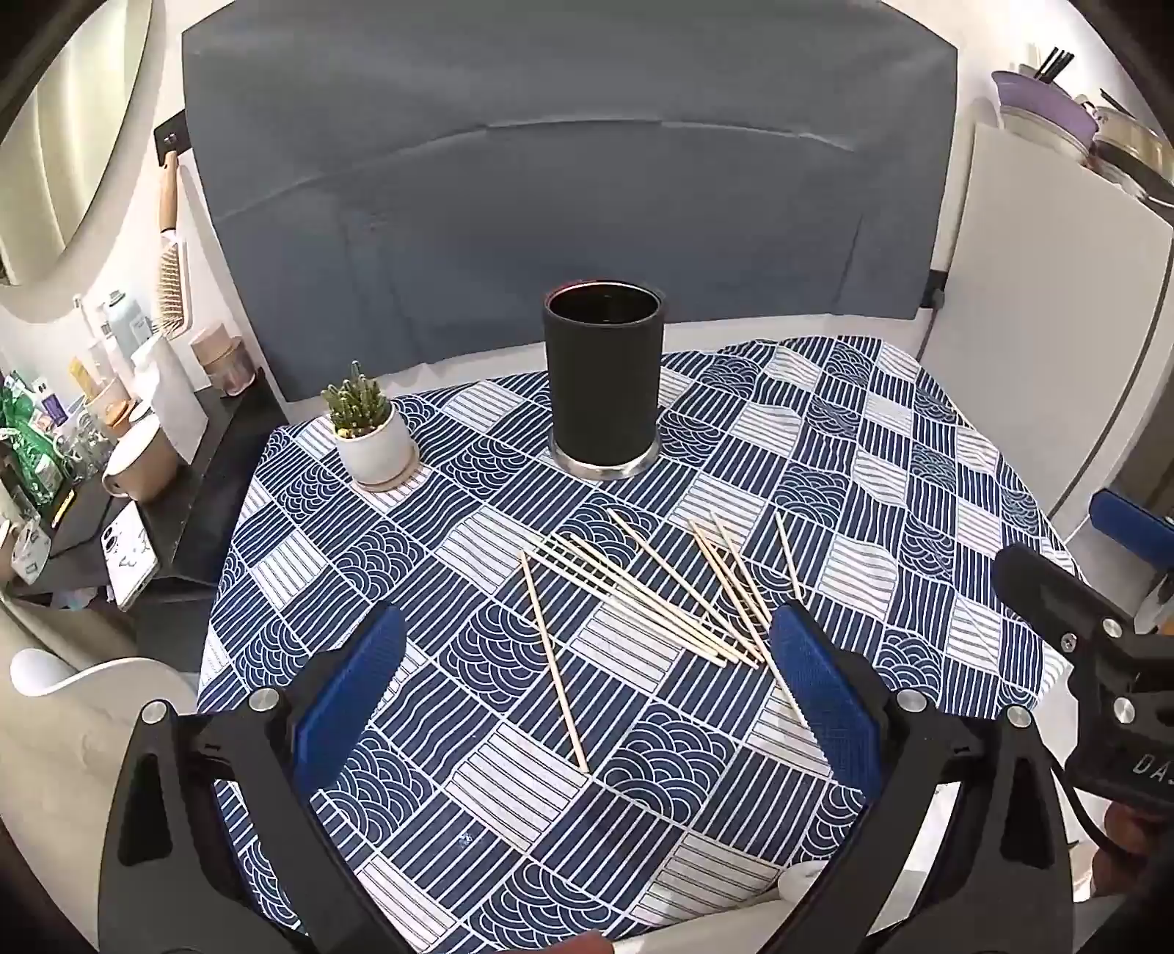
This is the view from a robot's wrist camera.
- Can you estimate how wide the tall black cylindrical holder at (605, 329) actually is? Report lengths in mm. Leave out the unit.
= 97
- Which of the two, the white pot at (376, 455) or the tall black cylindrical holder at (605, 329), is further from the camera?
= white pot
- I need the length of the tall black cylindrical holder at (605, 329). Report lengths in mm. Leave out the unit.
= 194
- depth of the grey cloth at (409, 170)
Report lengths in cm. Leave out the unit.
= 40.6
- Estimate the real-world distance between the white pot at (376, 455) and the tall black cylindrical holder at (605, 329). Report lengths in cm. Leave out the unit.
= 24.8
